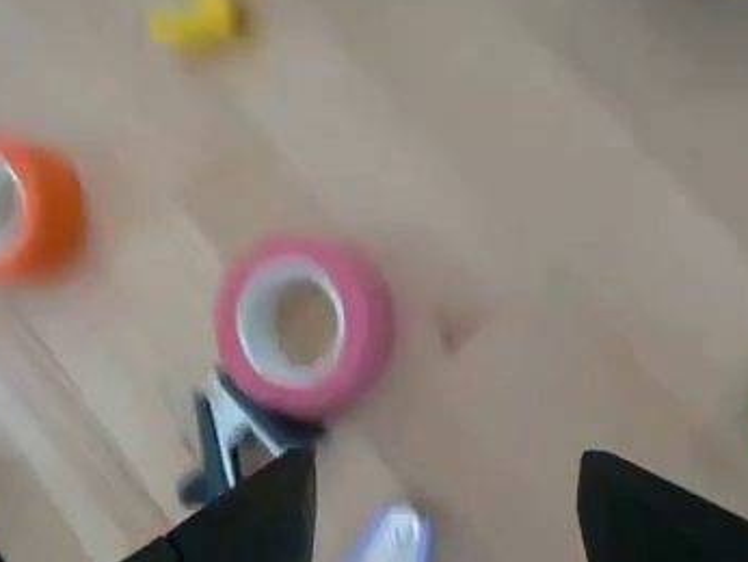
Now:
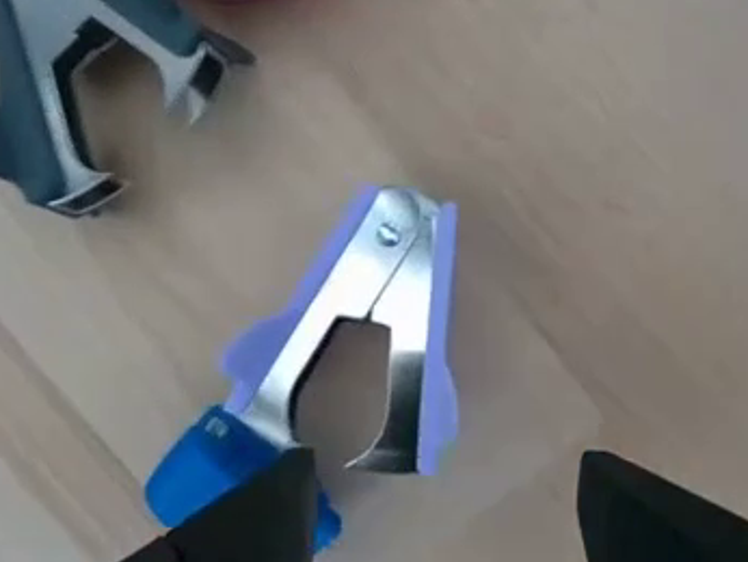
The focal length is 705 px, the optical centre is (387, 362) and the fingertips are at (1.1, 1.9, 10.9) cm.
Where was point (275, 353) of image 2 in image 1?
out of view
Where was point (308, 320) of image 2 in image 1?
out of view
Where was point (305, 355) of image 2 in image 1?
out of view
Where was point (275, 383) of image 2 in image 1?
out of view
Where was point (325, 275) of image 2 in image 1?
[358, 555]
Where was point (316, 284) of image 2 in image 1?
[354, 559]
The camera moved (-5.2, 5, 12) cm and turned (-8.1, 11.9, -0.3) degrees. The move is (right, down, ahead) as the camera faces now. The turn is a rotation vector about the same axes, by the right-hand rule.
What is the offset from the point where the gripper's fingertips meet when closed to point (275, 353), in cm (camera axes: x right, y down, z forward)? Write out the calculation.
Same point in image 1: out of view, so can't triangulate
Estimated depth ~ 14.3 cm
Right of the camera = (x - centre x) * depth / focal length = (275 - 387) * 14.3 / 705 = -2.3 cm
Down from the camera = (y - centre y) * depth / focal length = (353 - 362) * 14.3 / 705 = -0.2 cm
From the fingertips = (right, down, depth) - fingertips = (-2.3, -0.2, 14.3) - (1.1, 1.9, 10.9) = (-3.4, -2.1, 3.4) cm
Would the fingertips close on that exact spot? no
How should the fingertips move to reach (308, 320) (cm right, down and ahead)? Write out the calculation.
Same point in image 1: out of view, so can't triangulate
Estimated depth ~ 13.9 cm
Right of the camera = (x - centre x) * depth / focal length = (308 - 387) * 13.9 / 705 = -1.6 cm
Down from the camera = (y - centre y) * depth / focal length = (320 - 362) * 13.9 / 705 = -0.8 cm
From the fingertips = (right, down, depth) - fingertips = (-1.6, -0.8, 13.9) - (1.1, 1.9, 10.9) = (-2.7, -2.7, 3.0) cm
Would the fingertips close on that exact spot? no
